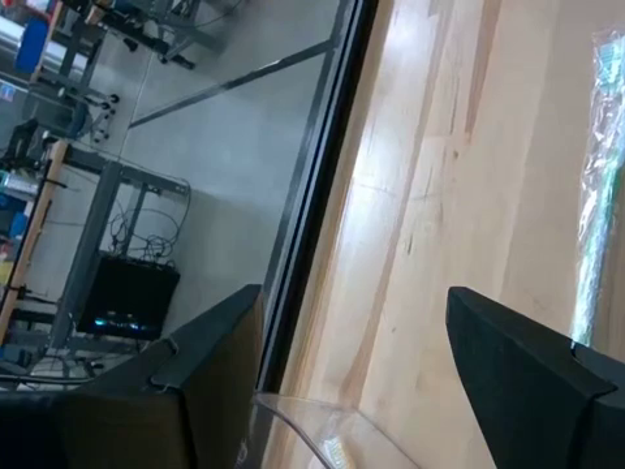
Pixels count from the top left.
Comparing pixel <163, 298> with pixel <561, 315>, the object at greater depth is pixel <163, 298>.
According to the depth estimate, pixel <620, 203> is 0.7 ft from the camera.
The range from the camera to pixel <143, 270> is 8.8 ft.
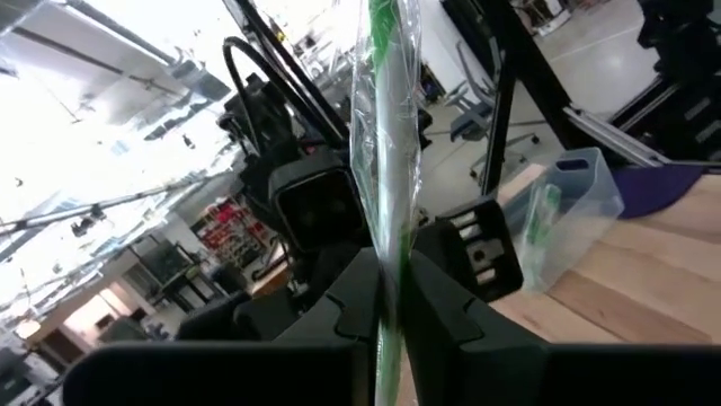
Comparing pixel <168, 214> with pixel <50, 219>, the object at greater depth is pixel <168, 214>.
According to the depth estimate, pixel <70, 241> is 14.2 ft from the camera.
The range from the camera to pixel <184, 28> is 12.5 ft.
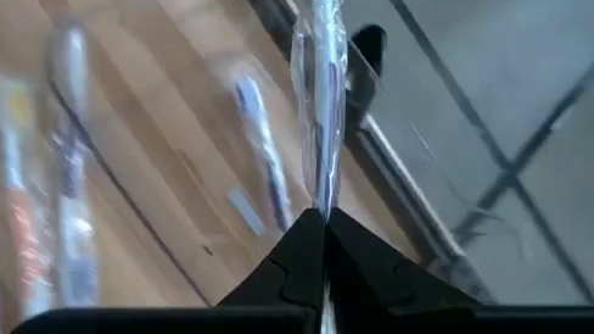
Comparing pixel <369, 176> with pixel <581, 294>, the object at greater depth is pixel <581, 294>.
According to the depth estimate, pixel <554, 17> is 7.8 ft from the camera.
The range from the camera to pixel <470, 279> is 1.1 ft.
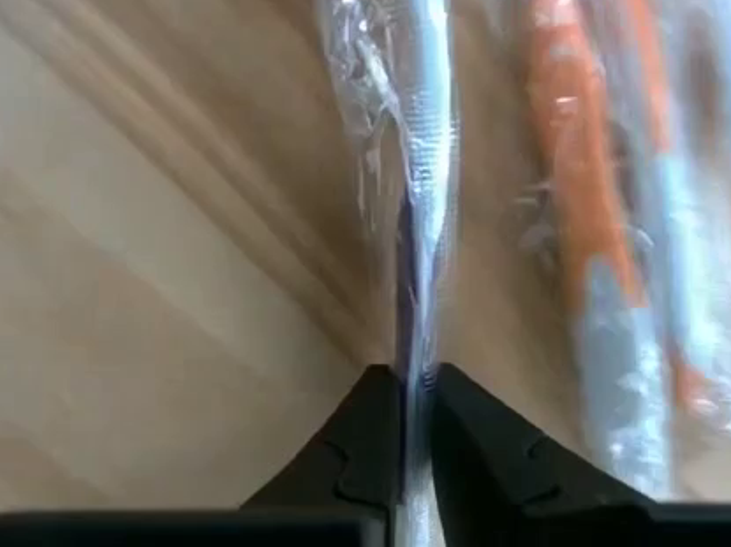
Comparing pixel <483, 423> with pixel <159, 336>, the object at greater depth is pixel <159, 336>.
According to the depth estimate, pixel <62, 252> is 0.3 ft from the camera.
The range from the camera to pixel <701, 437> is 0.5 ft.
